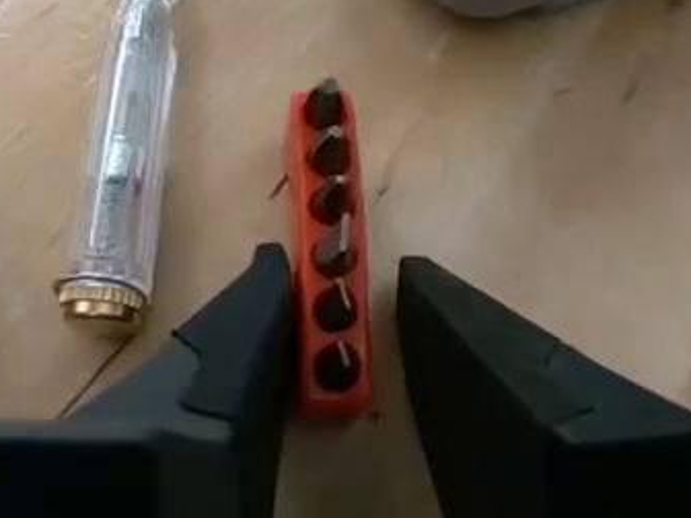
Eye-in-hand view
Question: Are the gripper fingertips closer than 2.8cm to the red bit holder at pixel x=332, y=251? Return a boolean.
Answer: True

